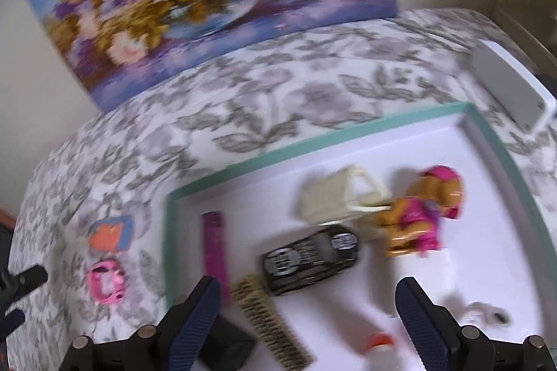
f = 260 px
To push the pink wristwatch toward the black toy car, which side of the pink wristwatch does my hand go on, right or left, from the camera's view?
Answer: left
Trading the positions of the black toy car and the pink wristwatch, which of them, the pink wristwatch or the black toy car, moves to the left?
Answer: the black toy car
